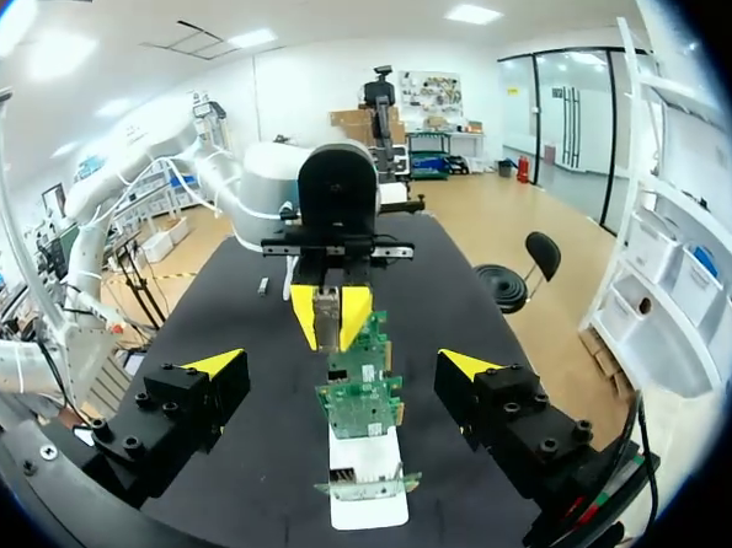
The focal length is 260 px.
So how far away from us is pixel <500, 274> in this picture?
Answer:
approximately 111.9 centimetres
Pixel <306, 198> and pixel <214, 425>: distance?
Answer:
approximately 18.7 centimetres
In this picture, how far from the camera is pixel <234, 118>?
Answer:
approximately 302.3 centimetres
